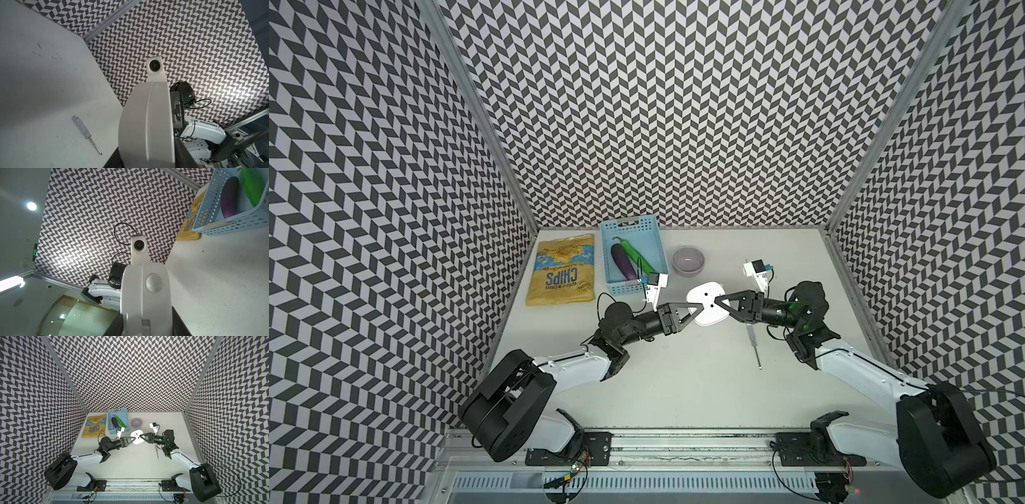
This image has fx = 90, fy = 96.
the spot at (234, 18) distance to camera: 570 mm
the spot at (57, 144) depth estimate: 233 mm
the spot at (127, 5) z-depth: 624 mm
